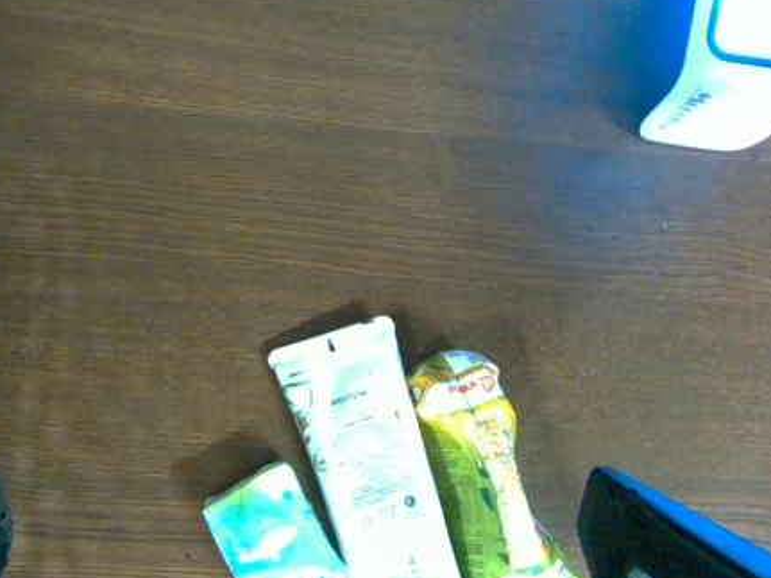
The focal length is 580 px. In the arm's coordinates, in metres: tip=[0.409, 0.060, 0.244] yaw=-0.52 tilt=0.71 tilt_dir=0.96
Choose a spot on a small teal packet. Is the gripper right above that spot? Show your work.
Small teal packet: at (283, 559)
Going straight down, the gripper lands at: (263, 465)
Offset right in the image ≈ 0.012 m
Offset up in the image ≈ -0.047 m
Image right, in the arm's axes = (cos(yaw), sin(yaw)) = (cos(-0.52), sin(-0.52)) = (0.868, -0.497)
Image up, in the arm's axes = (-sin(yaw), cos(yaw)) = (0.497, 0.868)
Move = offset right × image right + offset up × image up = 0.012 × (0.868, -0.497) + (-0.047) × (0.497, 0.868) = (-0.013, -0.047) m
Goal = tip + move = (0.409, 0.060) + (-0.013, -0.047) = (0.396, 0.013) m
Length of the move = √((-0.013)² + (-0.047)²) = 0.049 m
Lined up (within 0.02 m)? 0.049 ≥ 0.02, so no
